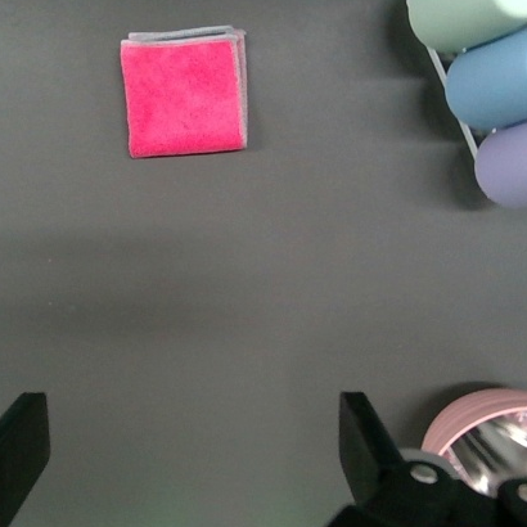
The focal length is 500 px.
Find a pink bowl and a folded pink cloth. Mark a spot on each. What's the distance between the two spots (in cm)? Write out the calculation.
Pink bowl: pixel (522, 458), depth ≈ 51.7 cm
Folded pink cloth: pixel (183, 94), depth ≈ 49.6 cm
Gap in the image plane ≈ 51.6 cm
Depth gap = 51.7 - 49.6 = 2.1 cm
Total distance = √(gap in the image plane² + depth gap²) = √(51.6² + 2.1²) = 51.6 cm
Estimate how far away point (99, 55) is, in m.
0.510
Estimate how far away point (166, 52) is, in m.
0.486
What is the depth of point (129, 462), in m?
0.630
